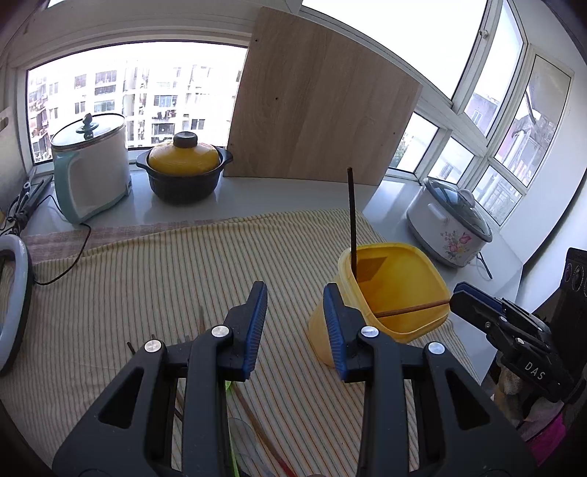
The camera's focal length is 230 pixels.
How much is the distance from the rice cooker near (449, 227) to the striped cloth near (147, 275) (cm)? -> 63.5 cm.
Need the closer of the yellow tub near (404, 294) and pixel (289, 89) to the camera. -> The yellow tub near (404, 294).
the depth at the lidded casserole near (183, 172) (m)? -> 0.357 m.
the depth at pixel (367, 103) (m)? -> 0.527 m.
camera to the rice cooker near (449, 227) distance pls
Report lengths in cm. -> 46.7 cm.
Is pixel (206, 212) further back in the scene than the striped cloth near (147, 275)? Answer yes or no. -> Yes.
